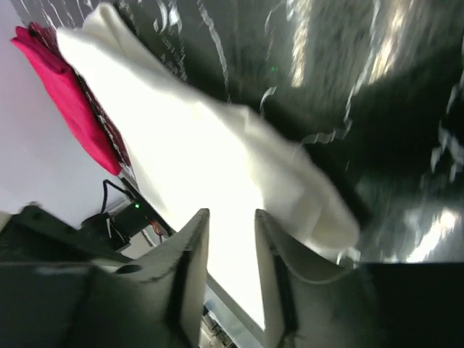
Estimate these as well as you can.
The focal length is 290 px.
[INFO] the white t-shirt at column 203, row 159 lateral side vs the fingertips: left
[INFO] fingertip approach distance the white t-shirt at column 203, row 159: 0.04 meters
